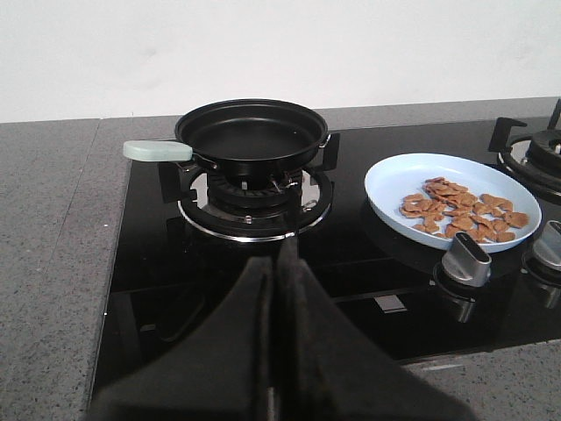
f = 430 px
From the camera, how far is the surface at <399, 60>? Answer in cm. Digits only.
74.3
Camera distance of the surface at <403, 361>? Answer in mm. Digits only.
324
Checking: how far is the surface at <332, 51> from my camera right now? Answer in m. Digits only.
0.709
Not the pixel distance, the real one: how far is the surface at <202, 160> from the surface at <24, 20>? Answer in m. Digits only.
0.390
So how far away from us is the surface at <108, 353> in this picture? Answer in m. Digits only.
0.323
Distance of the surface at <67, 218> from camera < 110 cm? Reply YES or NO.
YES
